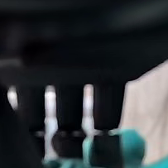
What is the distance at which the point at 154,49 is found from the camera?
7.2cm

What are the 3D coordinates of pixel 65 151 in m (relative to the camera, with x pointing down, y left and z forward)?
(0.035, 0.009, 0.123)

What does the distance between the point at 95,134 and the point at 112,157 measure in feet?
0.049

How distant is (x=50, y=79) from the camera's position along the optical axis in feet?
0.264

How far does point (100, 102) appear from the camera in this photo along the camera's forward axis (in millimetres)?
115

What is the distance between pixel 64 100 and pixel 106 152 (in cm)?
3.3

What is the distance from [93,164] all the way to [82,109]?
2.7cm

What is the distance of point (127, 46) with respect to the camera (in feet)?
0.228

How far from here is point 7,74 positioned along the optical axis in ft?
0.244

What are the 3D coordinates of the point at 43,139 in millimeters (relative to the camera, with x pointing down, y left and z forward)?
(28, 21, 124)

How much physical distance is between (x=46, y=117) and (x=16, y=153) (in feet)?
0.215

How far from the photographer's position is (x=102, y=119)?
0.122 metres

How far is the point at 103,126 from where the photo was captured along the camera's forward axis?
12.4cm

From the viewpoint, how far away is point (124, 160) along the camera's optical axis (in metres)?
0.118

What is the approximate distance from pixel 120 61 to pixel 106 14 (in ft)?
0.060

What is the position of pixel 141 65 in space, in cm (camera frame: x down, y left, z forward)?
(-0.5, -1.7, 7.8)

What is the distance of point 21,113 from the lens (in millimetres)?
118
